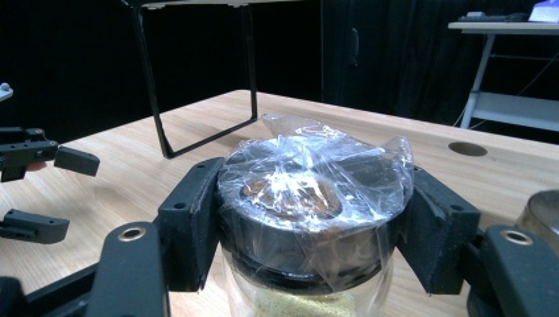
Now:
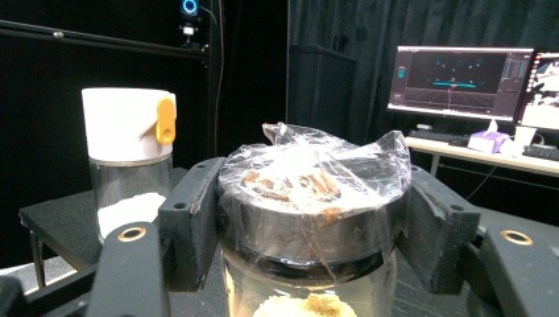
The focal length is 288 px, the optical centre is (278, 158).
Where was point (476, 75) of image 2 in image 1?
out of view
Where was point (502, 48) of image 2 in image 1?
out of view
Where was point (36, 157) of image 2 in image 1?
[94, 63]
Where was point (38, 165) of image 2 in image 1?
[97, 71]
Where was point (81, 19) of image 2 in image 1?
out of view
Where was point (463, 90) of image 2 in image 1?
out of view
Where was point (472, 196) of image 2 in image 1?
[527, 86]
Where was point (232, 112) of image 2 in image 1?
[266, 16]
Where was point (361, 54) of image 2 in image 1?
out of view
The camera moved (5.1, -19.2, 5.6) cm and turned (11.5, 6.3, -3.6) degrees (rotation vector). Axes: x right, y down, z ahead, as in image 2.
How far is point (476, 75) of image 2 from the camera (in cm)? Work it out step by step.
Same point in image 1: out of view, so can't triangulate
Depth by eye ≈ 143.9 cm
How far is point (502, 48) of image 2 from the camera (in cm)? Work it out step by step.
Same point in image 1: out of view, so can't triangulate
Depth by eye ≈ 137.6 cm
